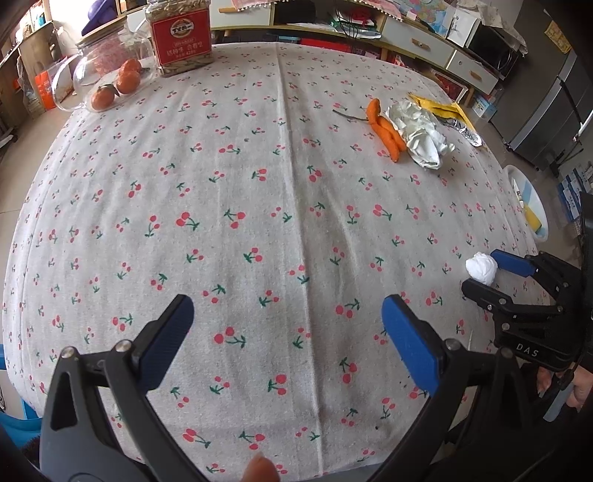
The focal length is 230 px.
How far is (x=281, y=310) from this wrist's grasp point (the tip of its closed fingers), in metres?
0.015

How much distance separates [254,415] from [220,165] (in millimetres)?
186

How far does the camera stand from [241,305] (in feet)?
0.443

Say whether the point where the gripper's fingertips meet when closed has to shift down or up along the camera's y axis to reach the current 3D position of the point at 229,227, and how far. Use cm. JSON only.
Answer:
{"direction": "up", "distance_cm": 3.9}

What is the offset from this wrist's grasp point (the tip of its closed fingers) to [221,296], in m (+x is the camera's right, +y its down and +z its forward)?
(-0.041, 0.005, 0.005)

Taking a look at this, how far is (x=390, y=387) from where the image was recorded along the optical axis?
0.119 meters

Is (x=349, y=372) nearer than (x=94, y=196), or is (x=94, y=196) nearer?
(x=349, y=372)

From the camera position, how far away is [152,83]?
0.238m

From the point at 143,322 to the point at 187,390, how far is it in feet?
0.175

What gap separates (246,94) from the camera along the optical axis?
9.00 inches

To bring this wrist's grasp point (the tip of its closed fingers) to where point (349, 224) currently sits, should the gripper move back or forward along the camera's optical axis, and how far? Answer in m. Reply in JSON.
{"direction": "forward", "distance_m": 0.041}

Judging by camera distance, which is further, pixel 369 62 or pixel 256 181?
pixel 369 62

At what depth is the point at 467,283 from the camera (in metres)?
0.151

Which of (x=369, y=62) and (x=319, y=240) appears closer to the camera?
(x=319, y=240)

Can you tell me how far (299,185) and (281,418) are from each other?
16.8 centimetres

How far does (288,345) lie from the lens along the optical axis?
0.127m

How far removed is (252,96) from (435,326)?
0.293m

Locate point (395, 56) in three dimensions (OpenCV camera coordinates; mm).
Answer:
(606, -986, 881)

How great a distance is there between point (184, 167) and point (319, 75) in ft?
0.791

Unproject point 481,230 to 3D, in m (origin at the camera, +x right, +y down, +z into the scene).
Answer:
(0.220, -0.004, 0.189)

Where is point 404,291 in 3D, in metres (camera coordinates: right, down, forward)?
(0.089, 0.044, 0.152)

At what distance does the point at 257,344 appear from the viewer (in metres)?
0.125

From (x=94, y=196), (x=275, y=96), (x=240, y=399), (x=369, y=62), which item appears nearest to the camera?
(x=240, y=399)

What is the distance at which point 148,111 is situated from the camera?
0.209m

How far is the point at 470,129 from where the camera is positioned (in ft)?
0.820

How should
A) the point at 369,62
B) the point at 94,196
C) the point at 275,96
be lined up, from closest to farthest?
the point at 94,196 < the point at 275,96 < the point at 369,62

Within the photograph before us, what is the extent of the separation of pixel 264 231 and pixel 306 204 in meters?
0.039
